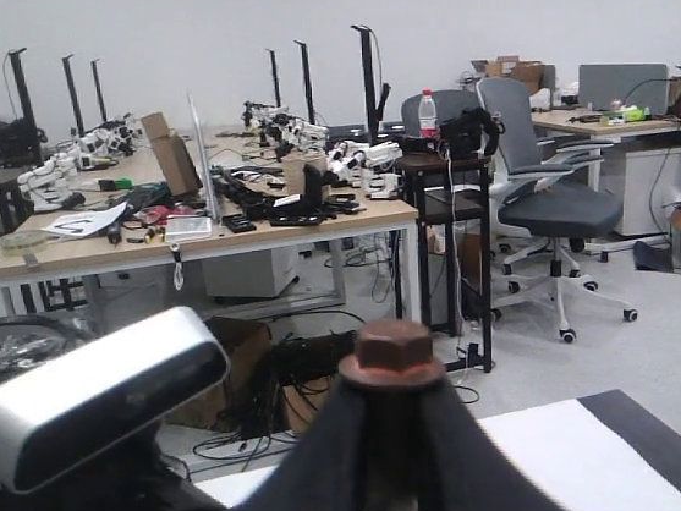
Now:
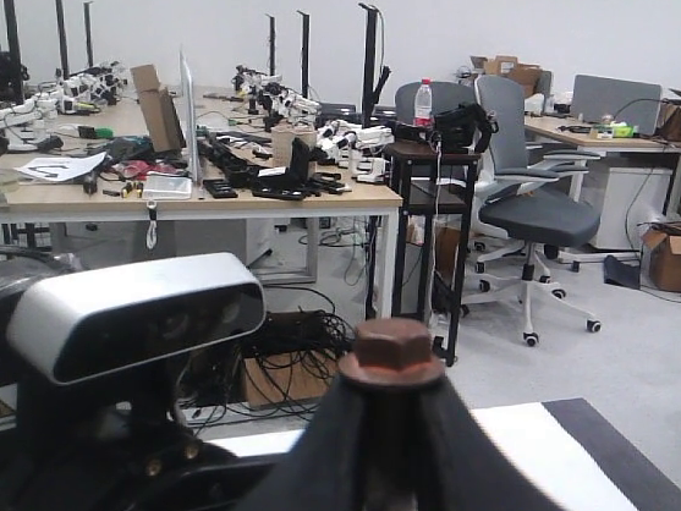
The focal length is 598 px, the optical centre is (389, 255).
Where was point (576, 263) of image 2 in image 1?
[605, 253]
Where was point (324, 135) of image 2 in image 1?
[334, 157]
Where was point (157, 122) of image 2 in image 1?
[171, 167]
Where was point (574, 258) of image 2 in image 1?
[601, 248]
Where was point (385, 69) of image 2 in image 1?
[385, 85]
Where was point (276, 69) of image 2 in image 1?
[282, 100]
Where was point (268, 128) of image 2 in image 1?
[279, 159]
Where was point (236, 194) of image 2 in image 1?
[255, 227]
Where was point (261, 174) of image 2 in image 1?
[276, 204]
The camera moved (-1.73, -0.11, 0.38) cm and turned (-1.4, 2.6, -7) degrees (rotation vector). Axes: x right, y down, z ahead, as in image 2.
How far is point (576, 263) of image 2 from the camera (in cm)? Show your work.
In image 1: (605, 253)
Lens distortion: small
Without the rotation = (605, 253) rotated by (1.4, -2.6, 7) degrees = (574, 263)
Parallax in x = 574 - 576 = -2 px, too small to triangulate
Depth by eye ≈ 343.7 cm
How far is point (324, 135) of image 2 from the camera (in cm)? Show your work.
In image 1: (334, 157)
Lens distortion: small
Without the rotation = (334, 157) rotated by (1.4, -2.6, 7) degrees = (320, 134)
Parallax in x = 320 - 324 = -4 px, too small to triangulate
Depth by eye ≈ 202.9 cm
